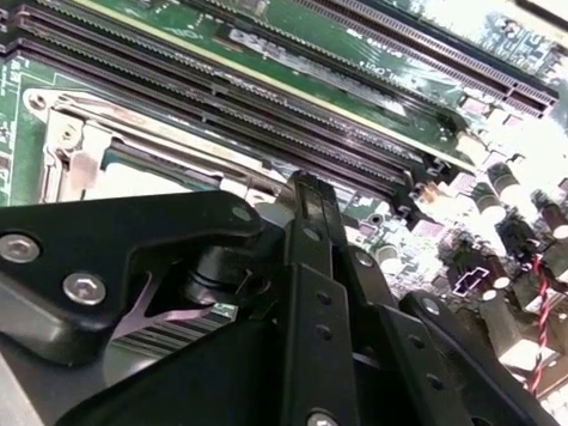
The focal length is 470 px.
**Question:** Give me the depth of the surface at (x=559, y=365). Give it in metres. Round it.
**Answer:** 0.18 metres

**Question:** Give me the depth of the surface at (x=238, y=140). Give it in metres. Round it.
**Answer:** 0.16 metres

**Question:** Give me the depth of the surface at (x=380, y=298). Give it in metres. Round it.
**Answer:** 0.11 metres

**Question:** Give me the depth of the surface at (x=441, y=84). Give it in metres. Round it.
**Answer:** 0.15 metres

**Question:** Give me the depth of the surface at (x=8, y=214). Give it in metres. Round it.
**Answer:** 0.08 metres

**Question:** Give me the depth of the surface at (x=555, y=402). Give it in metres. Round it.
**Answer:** 0.18 metres

